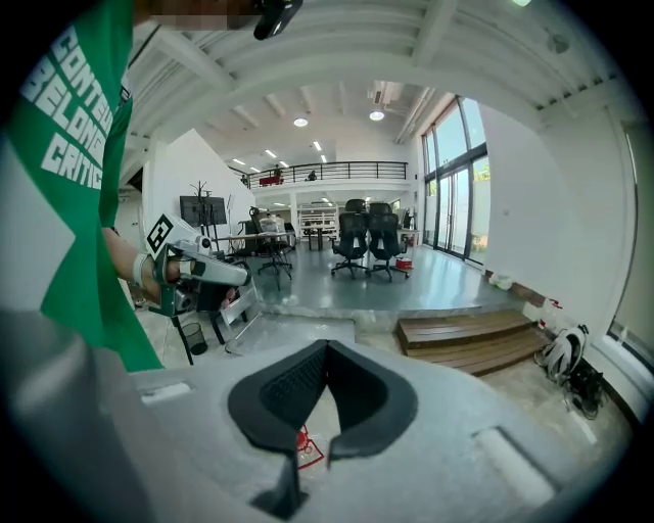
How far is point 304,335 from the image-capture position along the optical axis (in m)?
1.319

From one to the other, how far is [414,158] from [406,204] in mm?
2031

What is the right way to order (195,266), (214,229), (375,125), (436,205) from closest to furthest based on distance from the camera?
(195,266)
(214,229)
(436,205)
(375,125)

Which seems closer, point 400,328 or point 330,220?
point 400,328

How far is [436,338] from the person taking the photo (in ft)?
3.723

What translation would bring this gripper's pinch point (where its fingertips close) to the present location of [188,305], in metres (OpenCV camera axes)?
(-0.219, 0.015, 0.086)

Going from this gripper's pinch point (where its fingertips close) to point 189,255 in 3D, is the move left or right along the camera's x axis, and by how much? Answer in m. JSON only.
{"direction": "left", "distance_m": 0.188}

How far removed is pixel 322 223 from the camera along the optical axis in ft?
23.659

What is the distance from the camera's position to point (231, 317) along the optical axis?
113.7 cm

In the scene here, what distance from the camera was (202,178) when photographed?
2752 millimetres

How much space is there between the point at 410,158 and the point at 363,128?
240.8cm

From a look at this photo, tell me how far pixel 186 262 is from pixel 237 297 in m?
1.754

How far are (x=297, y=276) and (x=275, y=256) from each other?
0.703 meters

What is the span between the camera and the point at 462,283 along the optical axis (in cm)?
197.6

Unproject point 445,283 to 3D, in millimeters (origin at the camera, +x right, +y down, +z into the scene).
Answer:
(1767, 308, 2028)

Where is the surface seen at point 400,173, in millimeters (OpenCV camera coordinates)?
(3168, -4040, 5986)

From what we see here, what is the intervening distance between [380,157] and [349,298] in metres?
6.864

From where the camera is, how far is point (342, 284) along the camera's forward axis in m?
2.166

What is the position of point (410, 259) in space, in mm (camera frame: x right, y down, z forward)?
(1561, -64, 2775)

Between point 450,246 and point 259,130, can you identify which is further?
point 259,130

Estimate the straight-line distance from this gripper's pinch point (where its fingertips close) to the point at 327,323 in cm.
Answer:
149.2

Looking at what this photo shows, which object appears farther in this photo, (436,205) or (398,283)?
(436,205)

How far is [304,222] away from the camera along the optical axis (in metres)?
7.228

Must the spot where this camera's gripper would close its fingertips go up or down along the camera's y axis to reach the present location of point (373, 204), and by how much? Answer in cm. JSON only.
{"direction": "up", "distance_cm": 83.5}

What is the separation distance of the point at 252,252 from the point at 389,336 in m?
4.058

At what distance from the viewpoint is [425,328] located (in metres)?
1.290

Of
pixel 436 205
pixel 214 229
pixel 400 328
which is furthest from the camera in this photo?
pixel 436 205
